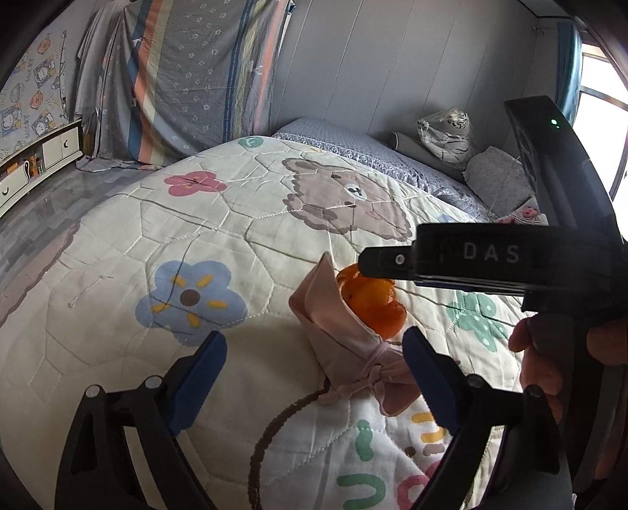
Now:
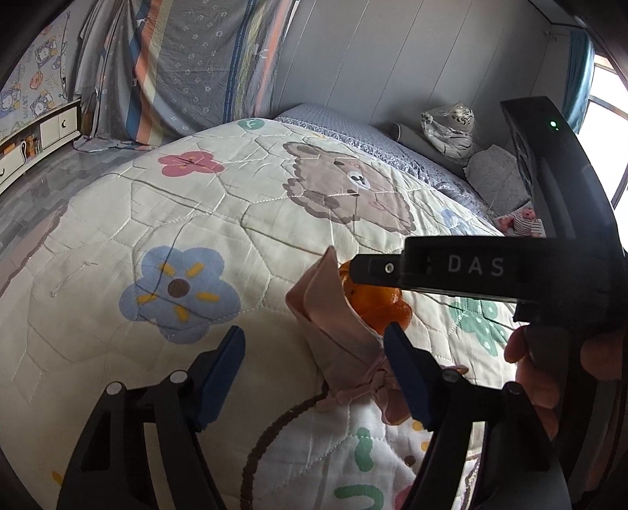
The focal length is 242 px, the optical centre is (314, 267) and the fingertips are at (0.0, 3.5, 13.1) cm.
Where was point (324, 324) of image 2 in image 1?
[325, 324]
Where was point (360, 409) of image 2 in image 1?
[360, 402]
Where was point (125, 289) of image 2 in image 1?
[140, 299]
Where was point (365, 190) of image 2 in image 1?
[362, 201]
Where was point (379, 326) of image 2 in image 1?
[376, 325]
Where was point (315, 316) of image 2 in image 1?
[316, 318]
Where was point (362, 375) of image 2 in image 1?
[360, 370]
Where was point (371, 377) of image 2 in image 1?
[368, 371]
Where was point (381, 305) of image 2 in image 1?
[376, 306]
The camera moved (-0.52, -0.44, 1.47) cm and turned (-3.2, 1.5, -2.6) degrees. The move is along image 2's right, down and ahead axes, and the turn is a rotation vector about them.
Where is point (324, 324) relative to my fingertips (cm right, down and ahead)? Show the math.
Match in image 1: (325, 324)
Lens distortion: small
Without the rotation = (325, 324) rotated by (3.2, -1.5, 2.6) degrees = (316, 310)
Disparity in y = 310 − 324 = -14 px
Pixels from centre = 310 − 267 = 43 px
Depth = (focal length × move down − pixels from centre × move ahead) ÷ disparity = (242 × (-0.44) − 43 × 1.47) ÷ (-14) = (-106.48 − 63.21) ÷ (-14) = -169.69 ÷ (-14) = 12.1 cm
Right of the camera = (x − centre x) × depth ÷ focal length = (324 − 314) × 12.1 ÷ 242 = 0.5 cm
Down from the camera = (y − centre y) × depth ÷ focal length = (324 − 267) × 12.1 ÷ 242 = 2.8 cm
From the fingertips = (right, down, depth) − fingertips = (0.5, 2.8, 12.1) − (0.0, 3.5, 13.1) = (0.5, -0.7, -1.0) cm
Would the fingertips close on that exact spot? yes
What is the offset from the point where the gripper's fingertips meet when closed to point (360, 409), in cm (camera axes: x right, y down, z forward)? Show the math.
Match in image 1: (360, 402)
Lens distortion: noticeable, but triangulation still works here
Without the rotation = (360, 402) rotated by (3.2, -1.5, 2.6) degrees = (347, 386)
Disparity in y = 386 − 409 = -23 px
Pixels from centre = 386 − 267 = 119 px
Depth = (focal length × move down − pixels from centre × move ahead) ÷ disparity = (242 × (-0.44) − 119 × 1.47) ÷ (-23) = (-106.48 − 174.93) ÷ (-23) = -281.41 ÷ (-23) = 12.2 cm
Right of the camera ≈ 2.7 cm
Down from the camera ≈ 8.3 cm
From the fingertips = (right, down, depth) − fingertips = (2.7, 8.3, 12.2) − (0.0, 3.5, 13.1) = (2.7, 4.8, -0.9) cm
Would the fingertips close on that exact spot? no
